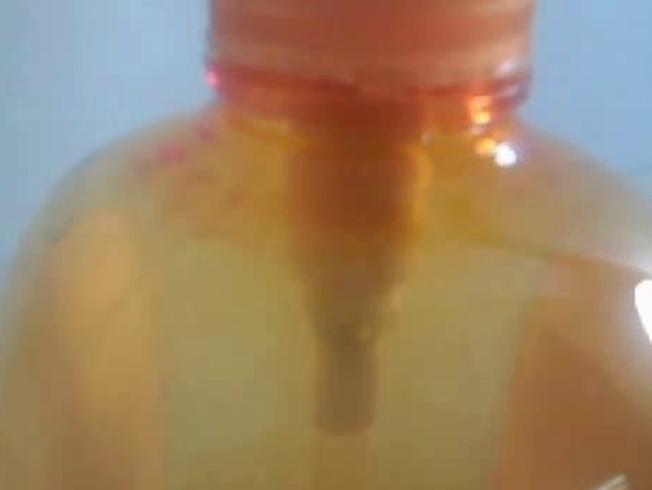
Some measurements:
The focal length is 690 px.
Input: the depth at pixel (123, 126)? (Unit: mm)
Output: 426 millimeters.
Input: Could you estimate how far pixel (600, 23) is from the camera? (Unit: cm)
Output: 50.1 centimeters.
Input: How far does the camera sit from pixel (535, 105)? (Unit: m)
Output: 0.523 meters.
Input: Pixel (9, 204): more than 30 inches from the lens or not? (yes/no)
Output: No.
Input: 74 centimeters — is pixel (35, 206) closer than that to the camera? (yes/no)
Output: Yes.
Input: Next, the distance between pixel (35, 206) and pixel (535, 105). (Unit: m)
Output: 0.359 meters.
